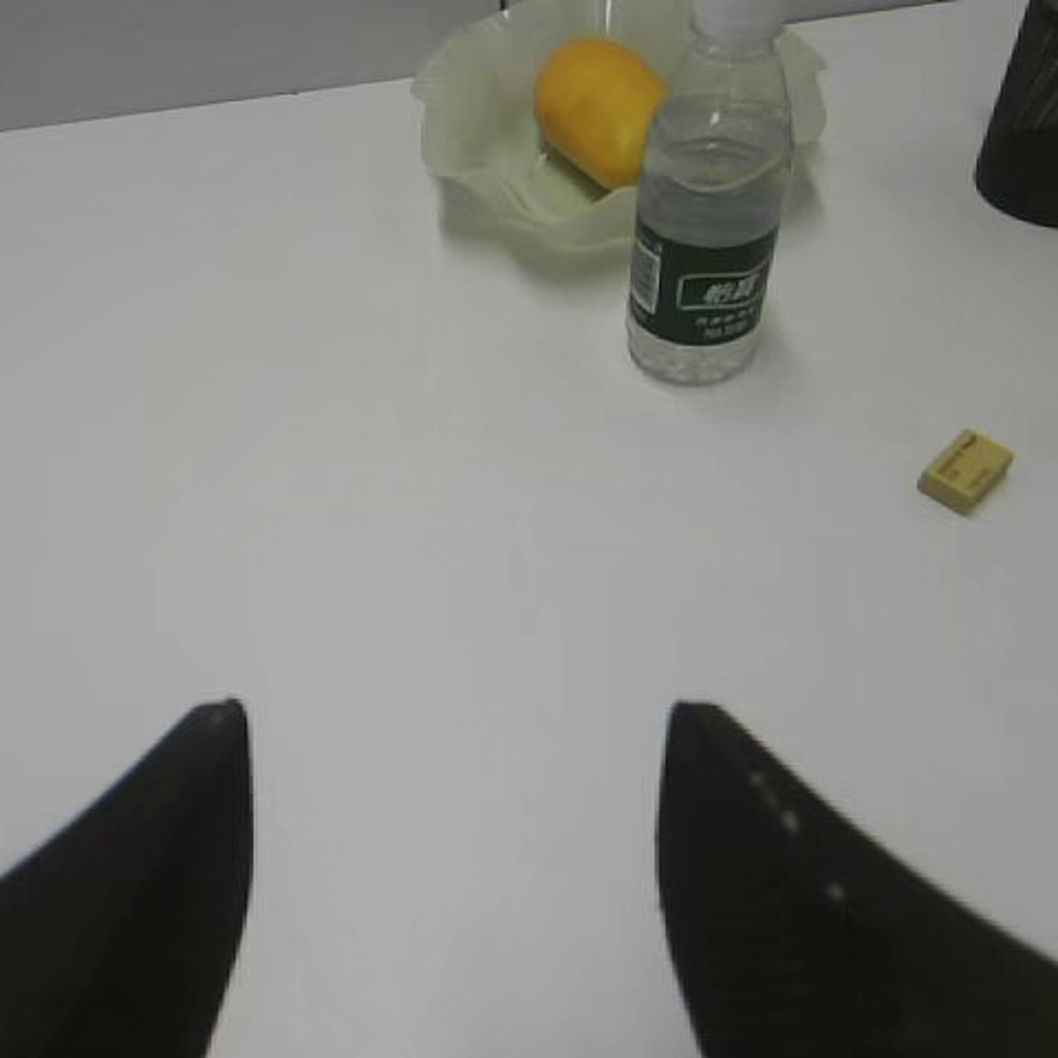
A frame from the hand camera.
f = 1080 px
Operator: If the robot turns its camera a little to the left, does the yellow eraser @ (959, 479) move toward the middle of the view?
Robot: no
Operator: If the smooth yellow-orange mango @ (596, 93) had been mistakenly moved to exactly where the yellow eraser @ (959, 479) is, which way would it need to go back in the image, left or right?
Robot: left
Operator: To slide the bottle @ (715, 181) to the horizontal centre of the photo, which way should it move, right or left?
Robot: left
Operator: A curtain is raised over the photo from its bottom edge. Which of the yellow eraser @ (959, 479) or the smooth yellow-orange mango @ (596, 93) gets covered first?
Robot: the yellow eraser
